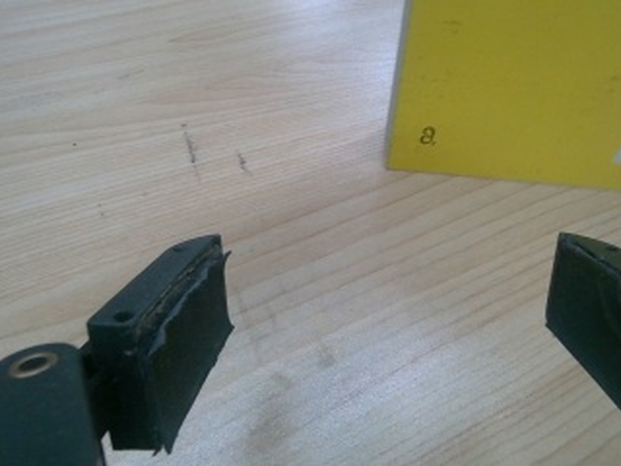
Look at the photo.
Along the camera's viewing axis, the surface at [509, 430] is 0.13 meters out.
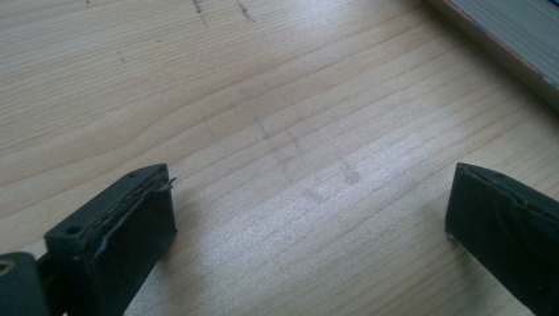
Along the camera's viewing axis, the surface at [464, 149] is 0.11 meters out.
